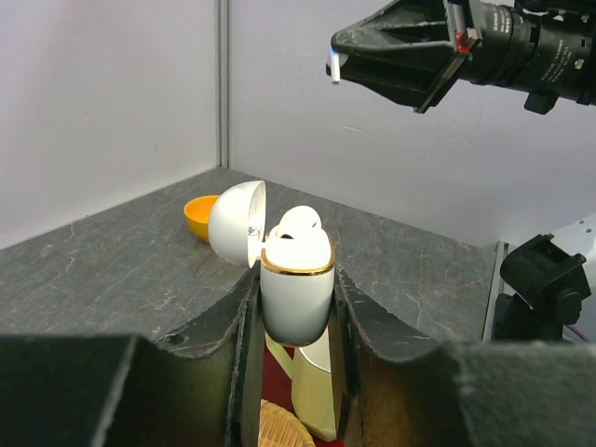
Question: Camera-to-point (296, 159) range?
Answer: 92.1 cm

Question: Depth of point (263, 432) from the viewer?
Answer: 34.2 cm

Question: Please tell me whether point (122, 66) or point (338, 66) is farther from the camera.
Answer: point (122, 66)

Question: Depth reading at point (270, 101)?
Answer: 89.8 cm

